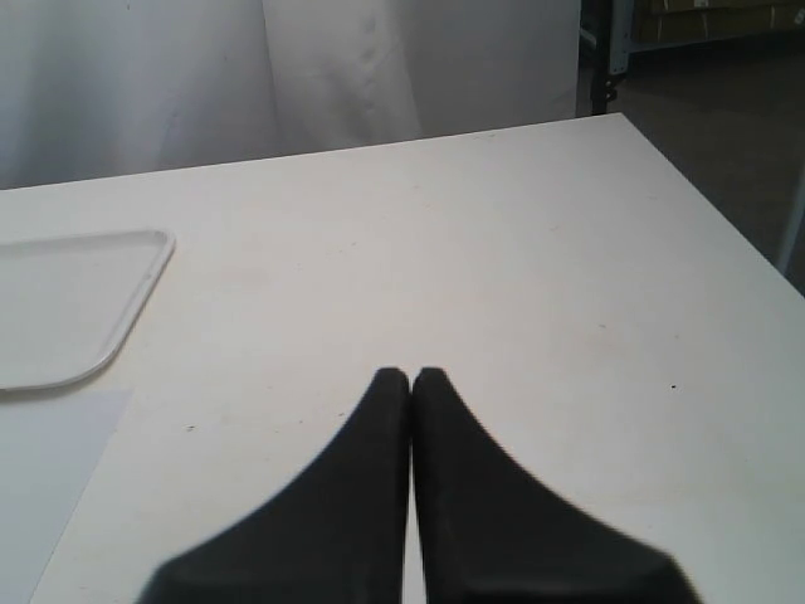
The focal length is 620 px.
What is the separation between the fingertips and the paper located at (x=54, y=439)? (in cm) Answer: about 32.4 centimetres
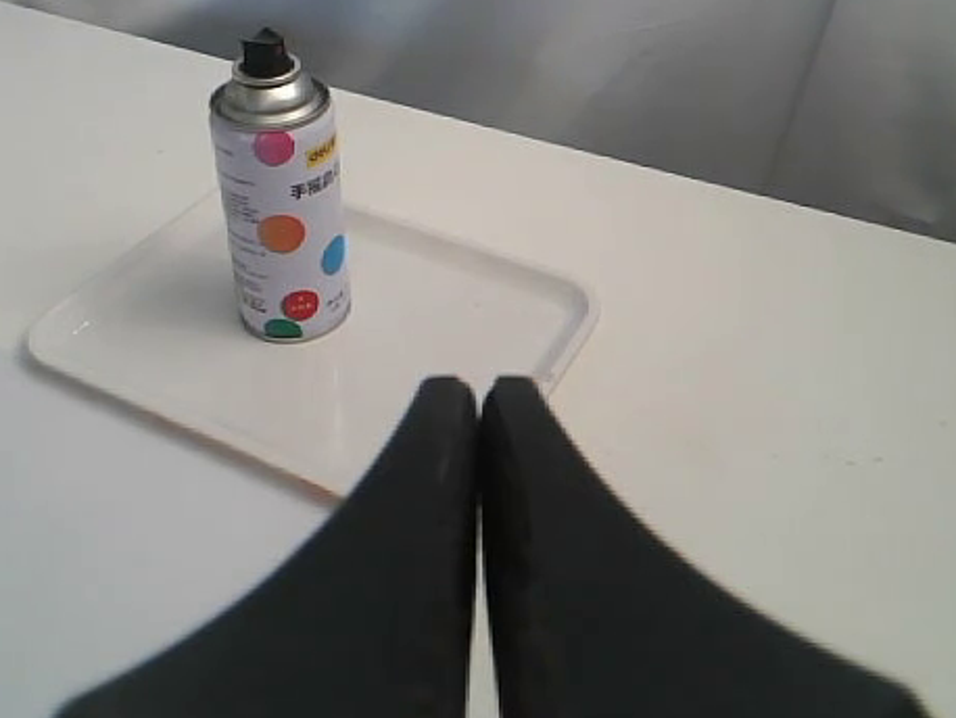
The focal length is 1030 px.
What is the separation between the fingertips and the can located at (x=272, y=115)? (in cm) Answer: about 36.0 centimetres
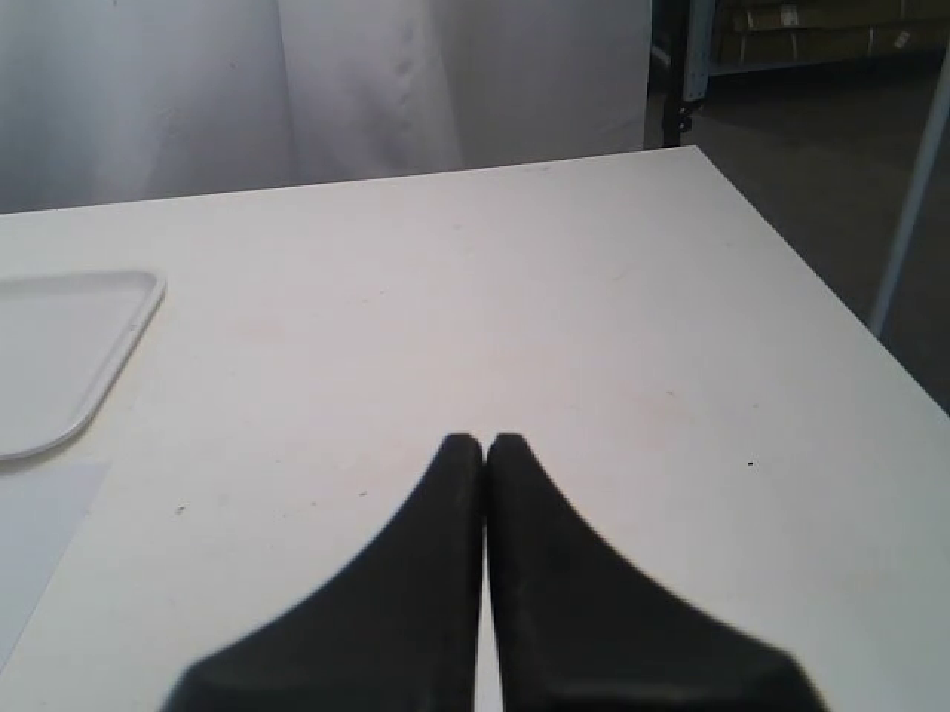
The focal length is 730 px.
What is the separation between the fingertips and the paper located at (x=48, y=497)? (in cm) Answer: about 33.0 centimetres
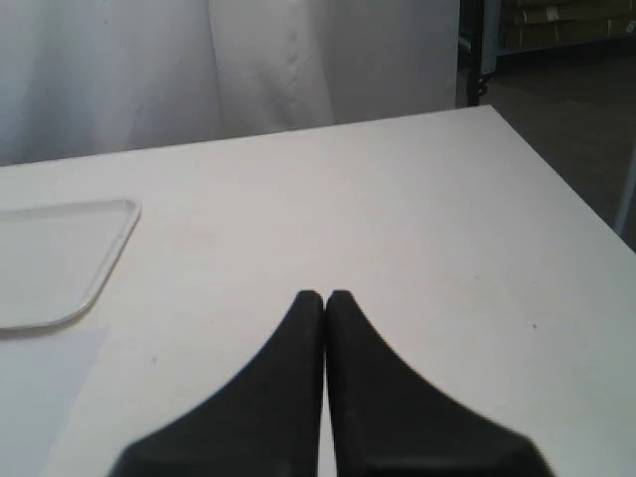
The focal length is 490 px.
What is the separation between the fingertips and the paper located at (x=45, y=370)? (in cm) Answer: about 33.1 centimetres
